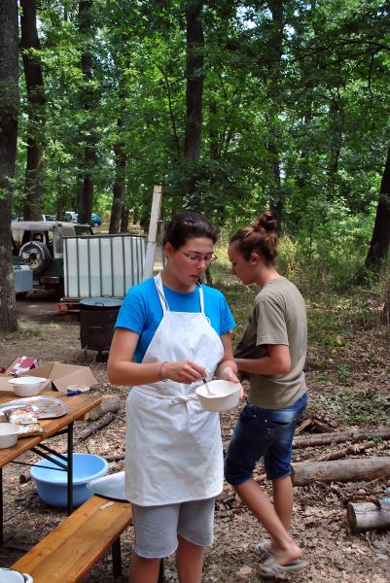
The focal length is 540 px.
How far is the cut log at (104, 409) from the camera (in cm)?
557.8
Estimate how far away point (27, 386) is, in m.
3.160
